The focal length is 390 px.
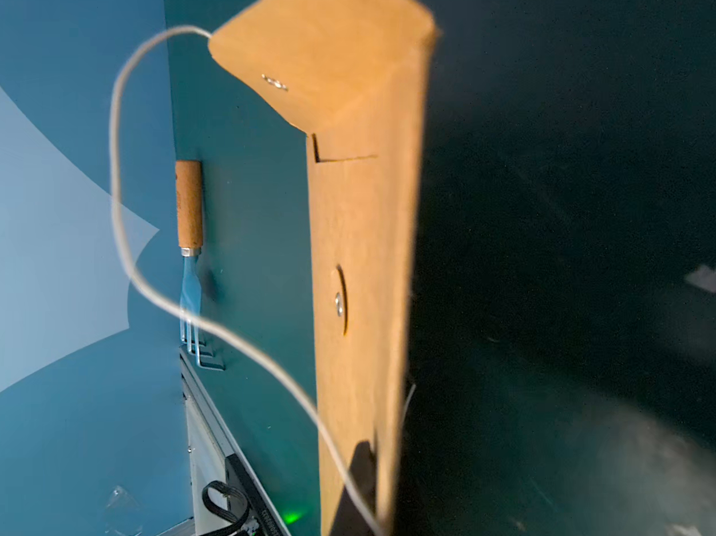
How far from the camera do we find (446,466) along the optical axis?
15.6 centimetres

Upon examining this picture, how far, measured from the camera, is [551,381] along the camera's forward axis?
0.114m

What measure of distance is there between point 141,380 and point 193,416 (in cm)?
9.4

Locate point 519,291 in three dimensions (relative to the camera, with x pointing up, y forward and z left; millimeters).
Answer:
(-6, 118, -51)

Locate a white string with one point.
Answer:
(115, 166)

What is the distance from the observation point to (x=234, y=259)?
0.330 metres

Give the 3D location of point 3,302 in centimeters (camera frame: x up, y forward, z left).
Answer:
(-3.6, 46.1, 40.5)

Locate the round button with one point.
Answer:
[339,302]

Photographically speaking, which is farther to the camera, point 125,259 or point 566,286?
point 125,259

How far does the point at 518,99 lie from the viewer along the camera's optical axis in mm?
109

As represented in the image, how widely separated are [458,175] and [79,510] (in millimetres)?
706

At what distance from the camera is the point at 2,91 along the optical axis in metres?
0.406

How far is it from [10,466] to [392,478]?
64.8cm

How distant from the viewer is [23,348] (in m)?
0.484

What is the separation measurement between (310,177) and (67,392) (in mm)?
513

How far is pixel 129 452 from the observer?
58.7 cm

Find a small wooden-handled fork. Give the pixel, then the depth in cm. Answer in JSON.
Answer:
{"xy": [190, 213], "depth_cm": 38.6}

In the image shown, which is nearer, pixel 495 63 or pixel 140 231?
pixel 495 63

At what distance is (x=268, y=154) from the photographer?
25.2 centimetres

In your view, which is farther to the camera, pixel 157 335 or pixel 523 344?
pixel 157 335
